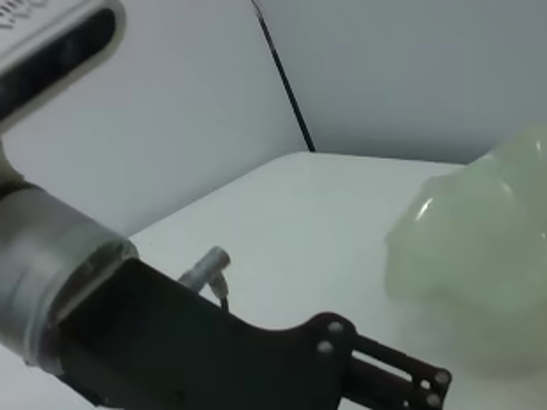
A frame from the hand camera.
<question>Which has the larger depth value, pixel (528, 71) or pixel (343, 18)?</question>
<answer>Pixel (343, 18).</answer>
<question>Which has the larger depth value, pixel (145, 278) or pixel (370, 65)?</question>
<answer>Pixel (370, 65).</answer>
<question>Which has the larger depth value, pixel (150, 312) or pixel (533, 321)?</question>
<answer>Pixel (533, 321).</answer>
<question>How far is pixel (539, 382) from me, looking through this camera? Roughly is fine.</question>
<answer>18 in.</answer>
<question>Between pixel (370, 65) and pixel (150, 312), what's the distance? Roughly is fine.</question>
<answer>21 in.</answer>
<question>How far is pixel (539, 382) away from pixel (145, 278)? Roughly is fine.</question>
<answer>8 in.</answer>
<question>For the log: distance between pixel (343, 18) and pixel (533, 321)? Roughly is fine.</question>
<answer>18 in.</answer>
